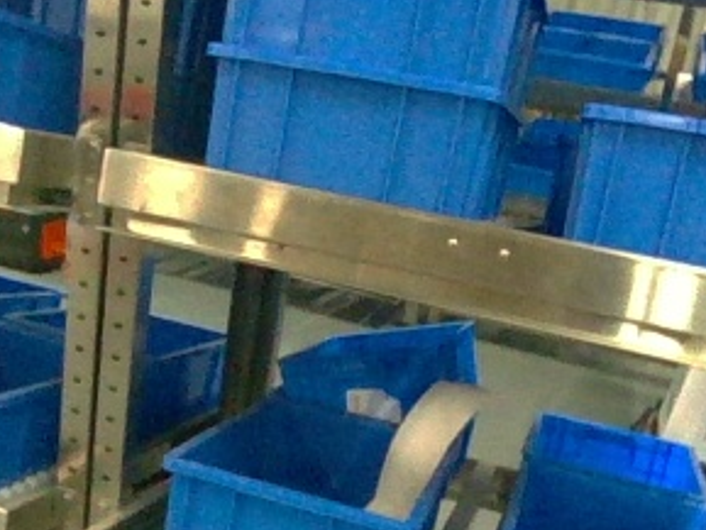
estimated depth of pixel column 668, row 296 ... 1.076 m
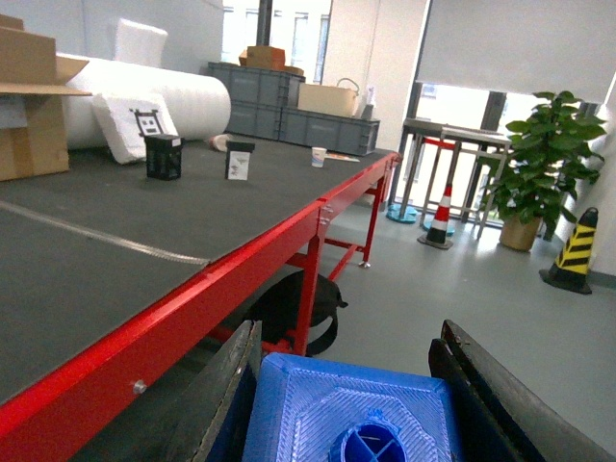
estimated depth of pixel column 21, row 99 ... 1.064 m
